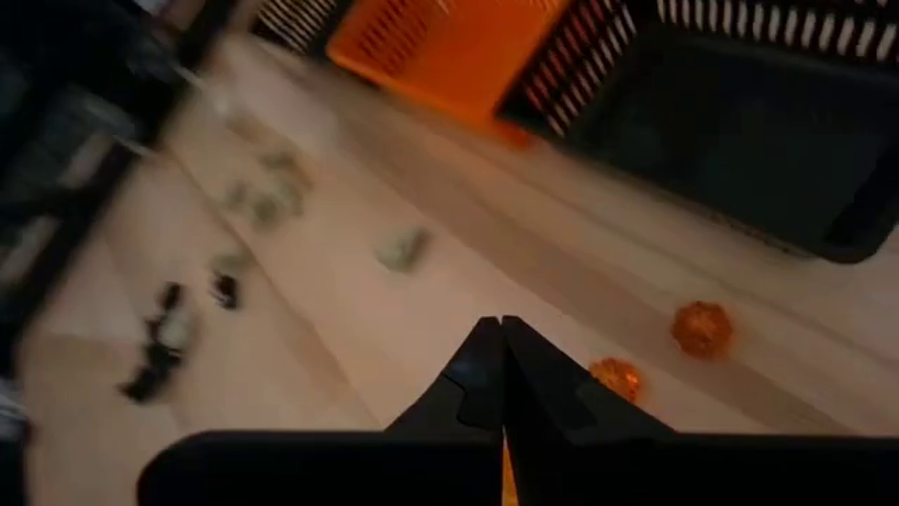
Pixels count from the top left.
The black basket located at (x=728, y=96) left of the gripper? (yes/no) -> no
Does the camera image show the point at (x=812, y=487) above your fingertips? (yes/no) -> no
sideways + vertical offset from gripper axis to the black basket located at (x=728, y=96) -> right by 4.8 inches; up by 2.0 inches
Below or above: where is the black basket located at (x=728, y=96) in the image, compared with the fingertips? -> above
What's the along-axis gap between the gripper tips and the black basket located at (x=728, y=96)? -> about 5.3 inches
